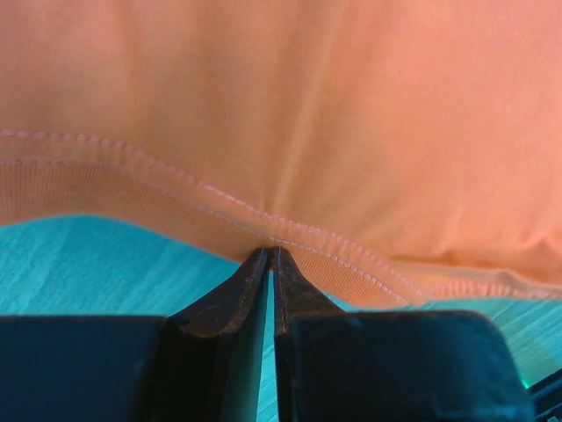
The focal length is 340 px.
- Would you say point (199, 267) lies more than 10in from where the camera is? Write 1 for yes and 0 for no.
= 0
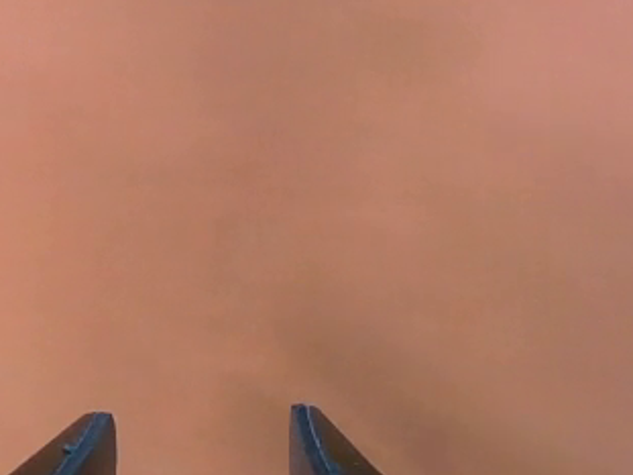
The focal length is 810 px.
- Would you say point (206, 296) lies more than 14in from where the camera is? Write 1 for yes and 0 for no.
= 0
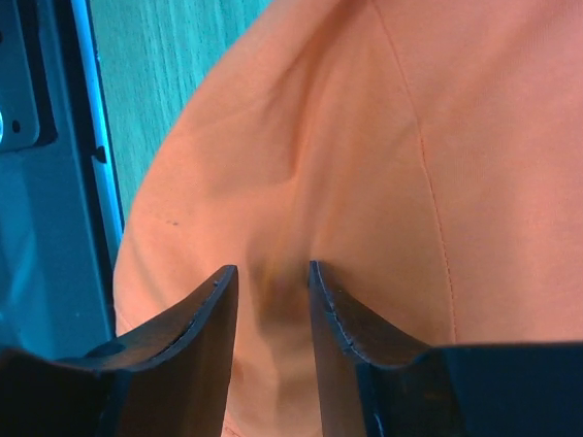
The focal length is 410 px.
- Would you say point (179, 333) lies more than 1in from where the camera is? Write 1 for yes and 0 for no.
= 1
